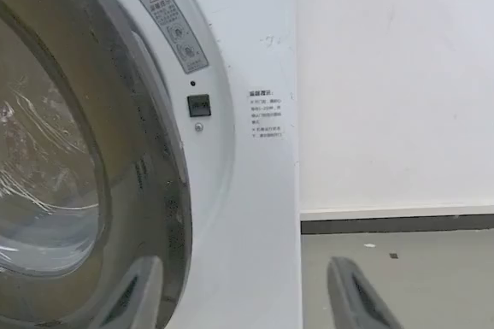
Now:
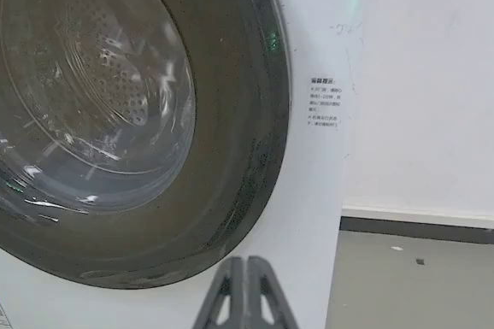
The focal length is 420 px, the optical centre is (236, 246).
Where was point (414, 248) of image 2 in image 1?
[386, 243]
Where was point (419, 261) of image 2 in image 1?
[393, 256]
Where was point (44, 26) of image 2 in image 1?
out of view
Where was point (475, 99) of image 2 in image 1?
[423, 92]
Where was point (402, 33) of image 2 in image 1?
[343, 36]
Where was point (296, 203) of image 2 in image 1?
[253, 217]
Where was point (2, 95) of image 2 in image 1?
out of view
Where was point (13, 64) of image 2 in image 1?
out of view
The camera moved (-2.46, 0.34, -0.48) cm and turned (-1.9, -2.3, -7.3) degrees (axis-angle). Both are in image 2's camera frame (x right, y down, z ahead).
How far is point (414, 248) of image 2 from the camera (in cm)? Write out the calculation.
Match in image 1: (386, 243)
Lens distortion: small
Corrected for the turn = (386, 243) rotated by (1.9, 2.3, 7.3) degrees = (405, 249)
Shift in x = 405 - 414 = -9 px, too small to triangulate
Depth: about 102.6 cm
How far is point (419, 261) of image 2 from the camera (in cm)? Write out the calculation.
Match in image 1: (393, 256)
Lens distortion: small
Corrected for the turn = (393, 256) rotated by (1.9, 2.3, 7.3) degrees = (411, 263)
Shift in x = 411 - 419 = -8 px, too small to triangulate
Depth: about 97.9 cm
